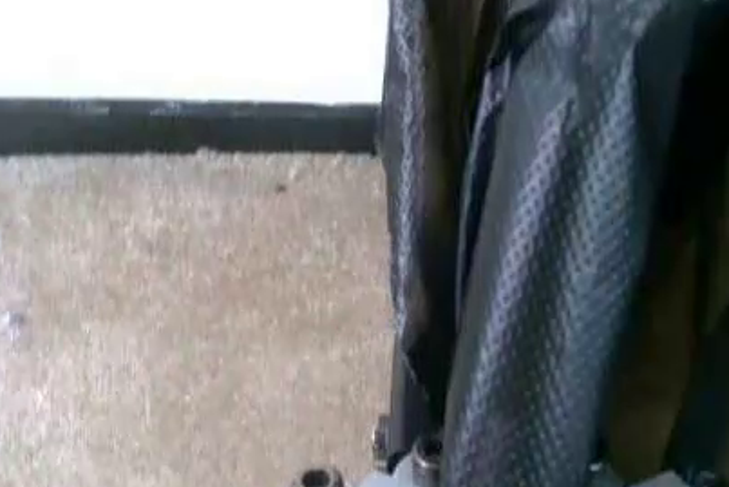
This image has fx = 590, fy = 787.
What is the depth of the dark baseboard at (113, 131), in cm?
52.1
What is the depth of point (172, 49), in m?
0.474
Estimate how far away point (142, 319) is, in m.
0.508
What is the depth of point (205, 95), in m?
0.514
